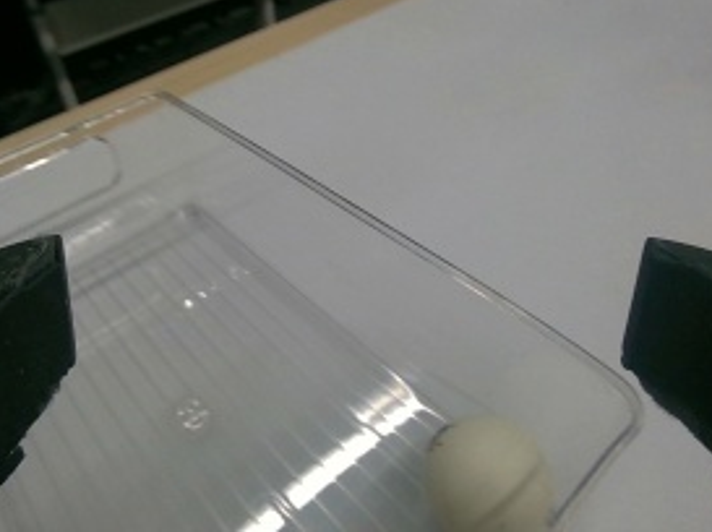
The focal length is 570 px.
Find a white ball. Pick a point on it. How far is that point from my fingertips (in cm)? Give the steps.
Where the fingertips would meet: pixel (345, 256), depth ≈ 11.4 cm
White ball: pixel (491, 494), depth ≈ 16.8 cm
Forward = object depth − fingertip depth = 16.8 − 11.4 = 5.4 cm
Right of the fingertips ≈ 4.8 cm
Down from the fingertips ≈ 7.5 cm
Distance = √(forward² + right² + down²) = √(5.4² + 4.8² + 7.5²) = 10.4 cm
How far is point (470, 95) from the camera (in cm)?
43.1
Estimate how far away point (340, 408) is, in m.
0.241
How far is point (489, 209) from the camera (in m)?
0.329
